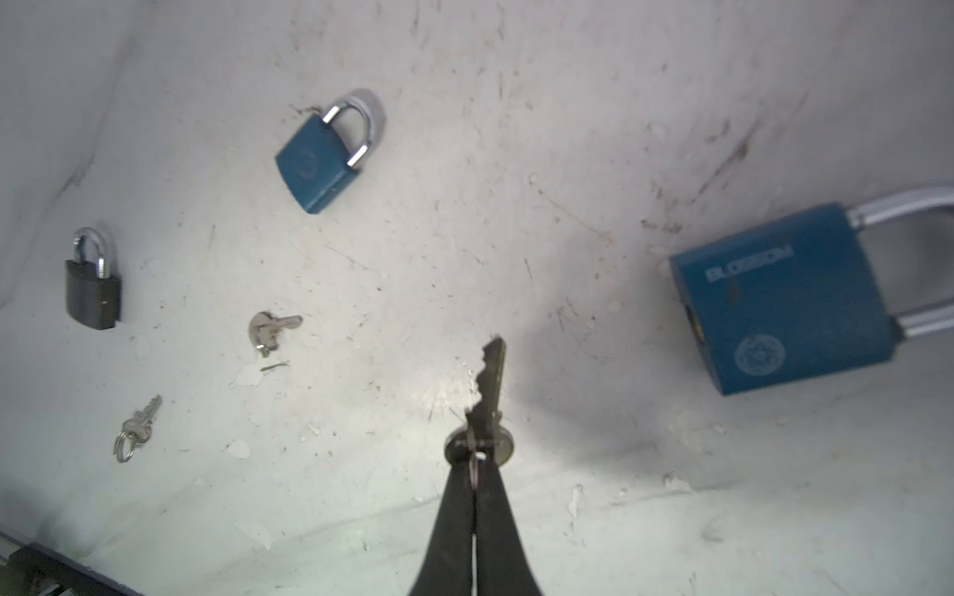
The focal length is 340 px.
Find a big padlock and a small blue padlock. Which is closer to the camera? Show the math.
Big padlock: at (91, 280), depth ≈ 18.3 cm
Small blue padlock: at (316, 162), depth ≈ 12.1 cm
Comparison: 12.1 < 18.3
Closer to the camera: small blue padlock
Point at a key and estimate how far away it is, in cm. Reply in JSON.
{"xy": [266, 326], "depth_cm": 15.6}
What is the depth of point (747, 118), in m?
0.087
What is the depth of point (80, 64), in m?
0.174
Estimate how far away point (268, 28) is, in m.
0.132
